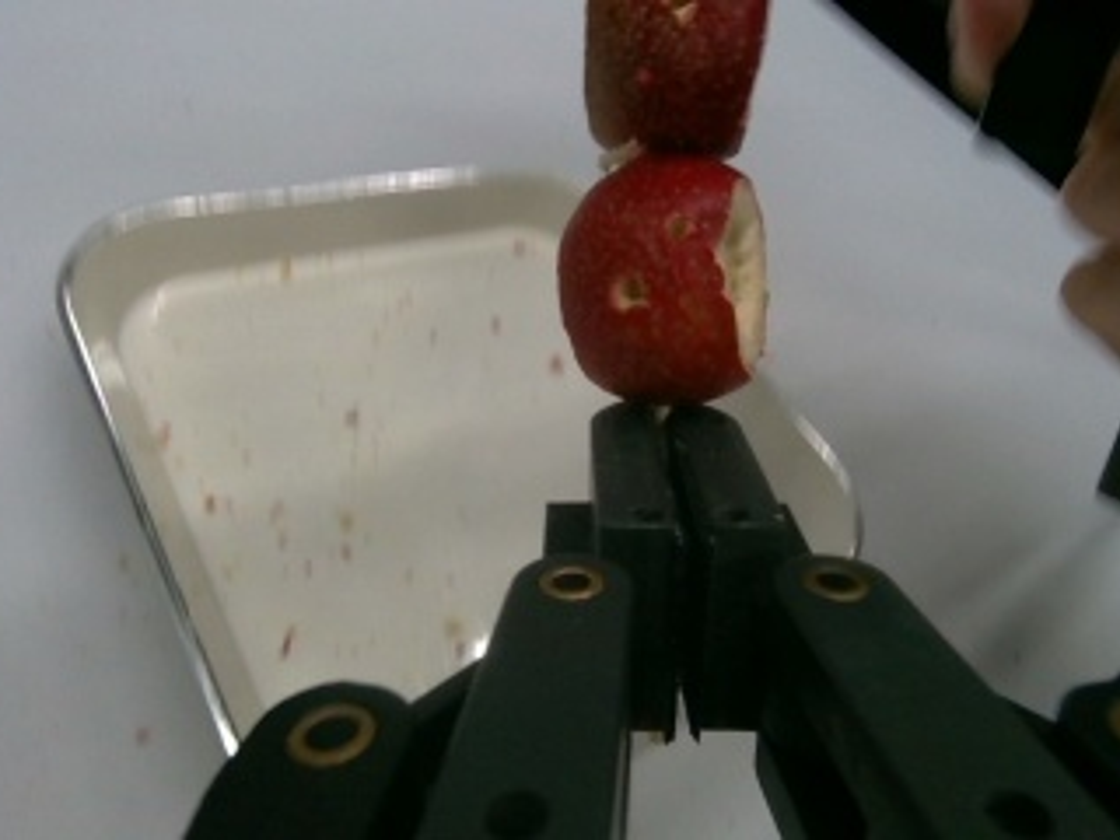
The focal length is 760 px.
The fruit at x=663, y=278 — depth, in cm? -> 8.8 centimeters
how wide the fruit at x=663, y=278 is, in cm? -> 2.5 centimeters
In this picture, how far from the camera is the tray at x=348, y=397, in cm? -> 17.9 centimeters
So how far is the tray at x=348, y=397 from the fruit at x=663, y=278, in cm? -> 11.1 centimeters
